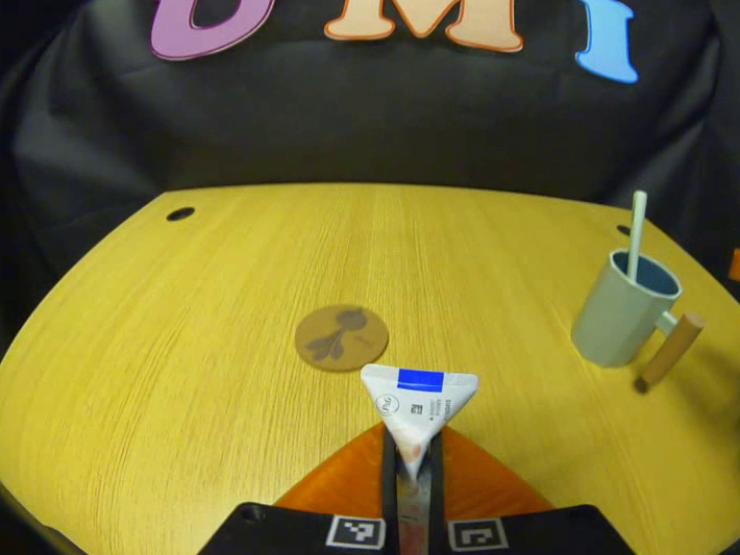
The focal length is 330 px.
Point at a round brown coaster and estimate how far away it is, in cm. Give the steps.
Location: (341, 336)
Endpoints: (295, 338), (388, 338)
Span in the image = 388 - 295 = 93 px
True span ≈ 8.2 cm
Depth = focal length × true span / span in the image = 330 × 8.2 / 93 = 29.1 cm
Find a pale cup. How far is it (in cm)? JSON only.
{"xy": [622, 309], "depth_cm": 23.9}
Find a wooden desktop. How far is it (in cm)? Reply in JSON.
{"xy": [169, 351], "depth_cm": 24.3}
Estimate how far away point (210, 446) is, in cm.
18.3
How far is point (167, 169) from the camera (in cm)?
48.7
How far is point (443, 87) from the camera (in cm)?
47.6
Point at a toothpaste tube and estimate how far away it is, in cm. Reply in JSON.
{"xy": [417, 404], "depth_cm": 13.2}
